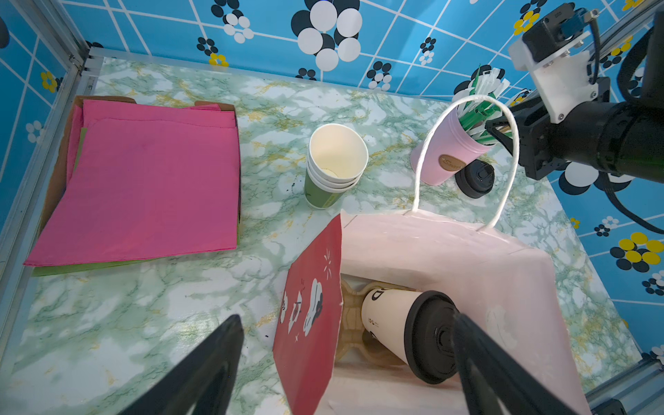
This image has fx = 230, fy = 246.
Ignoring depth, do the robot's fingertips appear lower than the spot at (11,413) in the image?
No.
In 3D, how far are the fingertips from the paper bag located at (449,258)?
The fingertips are 8.6 in from the paper bag located at (449,258).
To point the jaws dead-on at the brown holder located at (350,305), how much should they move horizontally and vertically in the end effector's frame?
In the gripper frame, pointing the fingers straight at the brown holder located at (350,305) calls for a shift of 0.5 in to the right and 8.6 in down.
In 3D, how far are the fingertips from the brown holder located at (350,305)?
The fingertips are 11.3 in from the brown holder located at (350,305).
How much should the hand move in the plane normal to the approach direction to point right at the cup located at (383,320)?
The sideways and vertical offset from the gripper's axis to the cup located at (383,320) is 2.1 in to the right and 7.1 in down.
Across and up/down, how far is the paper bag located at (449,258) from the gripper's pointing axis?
The in-plane displacement from the gripper axis to the paper bag located at (449,258) amounts to 4.9 in to the right and 3.8 in down.
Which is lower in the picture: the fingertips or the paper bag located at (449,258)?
In the picture, the fingertips appear lower than the paper bag located at (449,258).
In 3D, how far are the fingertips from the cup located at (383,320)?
The fingertips are 9.1 in from the cup located at (383,320).
